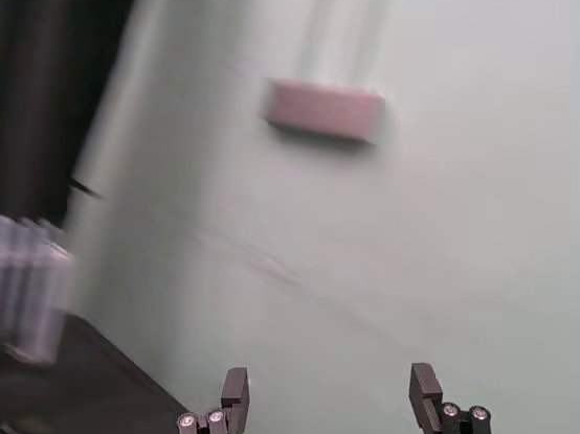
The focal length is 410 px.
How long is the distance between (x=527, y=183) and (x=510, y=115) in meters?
0.10

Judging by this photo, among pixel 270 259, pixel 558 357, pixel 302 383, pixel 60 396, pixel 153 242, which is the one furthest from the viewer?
pixel 153 242

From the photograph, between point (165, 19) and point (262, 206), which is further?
point (165, 19)

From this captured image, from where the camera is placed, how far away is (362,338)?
651mm

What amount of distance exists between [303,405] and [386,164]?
0.43 metres

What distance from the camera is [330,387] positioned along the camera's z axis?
67.1cm

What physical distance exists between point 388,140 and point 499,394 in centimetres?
40.0

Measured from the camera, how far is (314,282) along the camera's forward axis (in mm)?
705

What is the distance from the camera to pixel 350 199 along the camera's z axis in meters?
0.68

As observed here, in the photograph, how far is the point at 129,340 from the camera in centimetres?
91.6

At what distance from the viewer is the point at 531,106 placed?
0.54 metres

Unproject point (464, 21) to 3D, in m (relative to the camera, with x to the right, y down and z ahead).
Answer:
(0.253, -0.284, 0.596)

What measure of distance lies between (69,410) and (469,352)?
1.851ft

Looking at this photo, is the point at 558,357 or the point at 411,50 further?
the point at 411,50

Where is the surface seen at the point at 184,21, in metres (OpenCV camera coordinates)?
(-0.234, -0.436, 0.942)

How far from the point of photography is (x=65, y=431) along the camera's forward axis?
526mm

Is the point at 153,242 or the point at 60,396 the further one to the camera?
the point at 153,242

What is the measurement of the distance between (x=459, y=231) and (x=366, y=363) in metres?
0.26

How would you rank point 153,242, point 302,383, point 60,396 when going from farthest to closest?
point 153,242, point 302,383, point 60,396

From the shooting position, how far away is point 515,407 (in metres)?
0.53

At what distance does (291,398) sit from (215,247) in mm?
325

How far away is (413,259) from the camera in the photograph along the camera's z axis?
0.61 metres

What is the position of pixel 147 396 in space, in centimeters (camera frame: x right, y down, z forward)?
(-22.3, 28.1, 63.6)
